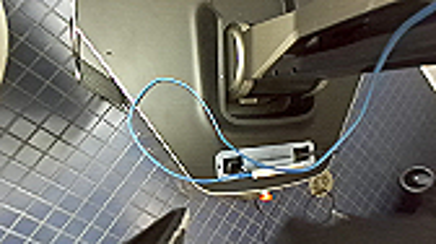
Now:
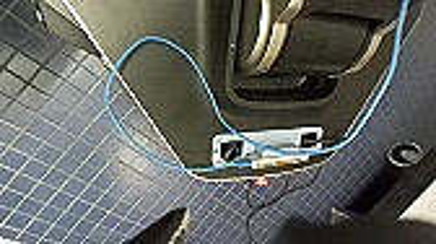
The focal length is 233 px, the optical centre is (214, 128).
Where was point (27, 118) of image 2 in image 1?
[55, 168]
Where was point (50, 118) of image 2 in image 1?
[74, 167]
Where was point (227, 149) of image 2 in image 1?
[228, 164]
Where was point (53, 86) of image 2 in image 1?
[78, 139]
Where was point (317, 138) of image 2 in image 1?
[310, 151]
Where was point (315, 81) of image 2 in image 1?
[297, 103]
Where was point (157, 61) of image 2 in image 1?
[165, 94]
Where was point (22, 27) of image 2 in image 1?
[56, 92]
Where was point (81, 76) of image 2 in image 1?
[102, 128]
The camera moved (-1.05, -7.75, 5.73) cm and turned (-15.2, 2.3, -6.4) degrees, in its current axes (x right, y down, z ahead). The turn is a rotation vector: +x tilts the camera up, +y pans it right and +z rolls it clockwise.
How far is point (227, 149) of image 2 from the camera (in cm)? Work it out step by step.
Same point in image 1: (228, 164)
Lens distortion: small
Without the rotation = (228, 164) rotated by (15.2, -2.3, 6.4) degrees = (218, 103)
Disparity in y = 103 − 149 = -46 px
Pixels from centre = 103 − 128 = -25 px
Depth = (focal length × move down − pixels from centre × move ahead) ÷ disparity = (233 × (-7.75) − (-25) × 5.73) ÷ (-46) = (-1805.75 − (-143.25)) ÷ (-46) = -1662.5 ÷ (-46) = 36.1 cm
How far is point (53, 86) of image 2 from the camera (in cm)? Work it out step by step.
Same point in image 1: (78, 139)
Lens distortion: small
Without the rotation = (78, 139) rotated by (15.2, -2.3, 6.4) degrees = (64, 59)
Disparity in y = 59 − 86 = -27 px
Pixels from centre = 59 − 128 = -69 px
Depth = (focal length × move down − pixels from centre × move ahead) ÷ disparity = (233 × (-7.75) − (-69) × 5.73) ÷ (-27) = (-1805.75 − (-395.37)) ÷ (-27) = -1410.38 ÷ (-27) = 52.2 cm
